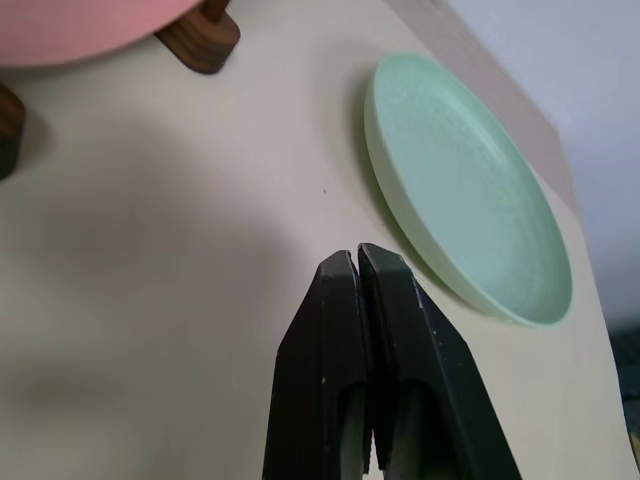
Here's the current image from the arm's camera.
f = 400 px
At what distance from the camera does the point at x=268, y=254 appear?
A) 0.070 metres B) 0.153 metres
B) 0.153 metres
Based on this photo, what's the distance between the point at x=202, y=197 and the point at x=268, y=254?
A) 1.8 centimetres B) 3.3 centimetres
B) 3.3 centimetres
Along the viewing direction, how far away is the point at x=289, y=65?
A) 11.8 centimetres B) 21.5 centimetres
B) 21.5 centimetres
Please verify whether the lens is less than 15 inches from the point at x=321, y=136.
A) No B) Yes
B) Yes
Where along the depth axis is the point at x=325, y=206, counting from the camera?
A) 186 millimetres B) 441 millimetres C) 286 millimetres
A) 186 millimetres
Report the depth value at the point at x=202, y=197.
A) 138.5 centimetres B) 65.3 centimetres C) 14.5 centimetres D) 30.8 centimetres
C) 14.5 centimetres
